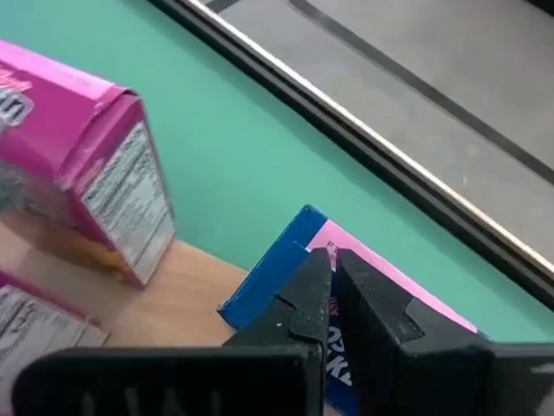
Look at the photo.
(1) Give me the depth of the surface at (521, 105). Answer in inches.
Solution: 62.3 inches
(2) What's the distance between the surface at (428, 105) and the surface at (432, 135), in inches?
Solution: 6.0 inches
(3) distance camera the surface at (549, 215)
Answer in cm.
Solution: 135.5 centimetres
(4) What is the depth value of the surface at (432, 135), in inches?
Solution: 57.1 inches
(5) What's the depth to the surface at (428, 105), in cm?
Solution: 151.3 centimetres
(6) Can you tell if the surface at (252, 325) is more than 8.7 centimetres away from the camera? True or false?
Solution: false
